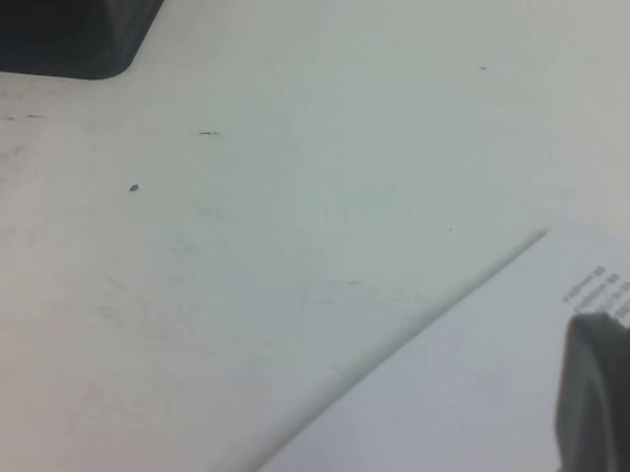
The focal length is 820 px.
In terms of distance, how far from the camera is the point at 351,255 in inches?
12.43

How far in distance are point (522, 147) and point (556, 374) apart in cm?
12.9

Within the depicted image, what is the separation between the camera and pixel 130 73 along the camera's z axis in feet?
1.350

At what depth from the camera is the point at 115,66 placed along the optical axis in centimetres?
40.7

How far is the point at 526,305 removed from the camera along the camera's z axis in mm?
296

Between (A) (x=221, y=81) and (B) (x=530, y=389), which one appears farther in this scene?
(A) (x=221, y=81)

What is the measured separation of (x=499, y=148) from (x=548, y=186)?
0.103ft

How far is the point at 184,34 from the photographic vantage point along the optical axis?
0.441 metres

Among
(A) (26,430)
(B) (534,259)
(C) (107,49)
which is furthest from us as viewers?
(C) (107,49)

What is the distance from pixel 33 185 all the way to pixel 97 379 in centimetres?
11.1

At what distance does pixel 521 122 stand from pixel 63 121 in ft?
0.692

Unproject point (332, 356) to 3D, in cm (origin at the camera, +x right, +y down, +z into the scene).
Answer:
(0.6, 4.1, 27.9)

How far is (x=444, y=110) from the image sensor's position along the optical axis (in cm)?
39.0

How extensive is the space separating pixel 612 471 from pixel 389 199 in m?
0.273

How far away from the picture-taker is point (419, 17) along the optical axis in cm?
46.0

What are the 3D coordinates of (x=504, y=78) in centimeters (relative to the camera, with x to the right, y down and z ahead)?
(9.4, -7.9, 41.3)

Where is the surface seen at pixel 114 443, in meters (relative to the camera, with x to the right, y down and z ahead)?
(-0.061, 0.063, 0.252)

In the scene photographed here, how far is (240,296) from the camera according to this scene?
0.980ft

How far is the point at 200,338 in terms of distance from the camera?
283mm

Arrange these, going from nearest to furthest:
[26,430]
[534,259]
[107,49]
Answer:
1. [26,430]
2. [534,259]
3. [107,49]

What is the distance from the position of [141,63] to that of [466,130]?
0.167 metres

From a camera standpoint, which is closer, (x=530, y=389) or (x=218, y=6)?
(x=530, y=389)
